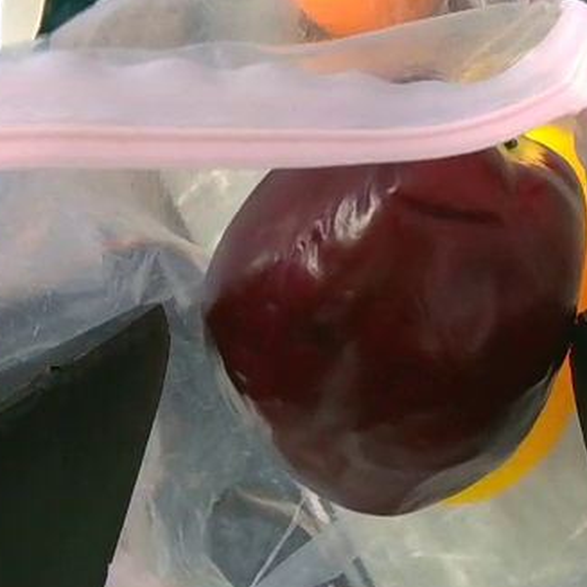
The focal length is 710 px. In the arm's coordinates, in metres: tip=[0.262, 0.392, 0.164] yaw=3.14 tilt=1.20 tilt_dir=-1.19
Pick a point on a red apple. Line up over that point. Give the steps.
Red apple: pixel (403, 322)
Where the gripper would land: (363, 324)
Error right in the picture ≈ 0.028 m
Error up in the picture ≈ -0.002 m
Picture right, in the arm's axes = (cos(yaw), sin(yaw)) = (cos(3.14), sin(3.14)) = (-1.000, 0.002)
Picture up, in the arm's axes = (-sin(yaw), cos(yaw)) = (-0.002, -1.000)
Move = error right · picture right + error up · picture up = 0.028 · (-1.000, 0.002) + (-0.002) · (-0.002, -1.000) = (-0.028, 0.002) m
Goal = tip + move = (0.262, 0.392) + (-0.028, 0.002) = (0.234, 0.394) m
Distance to move = √((-0.028)² + 0.002²) = 0.028 m
Lined up already (within 0.02 m)? 0.028 ≥ 0.02, so no
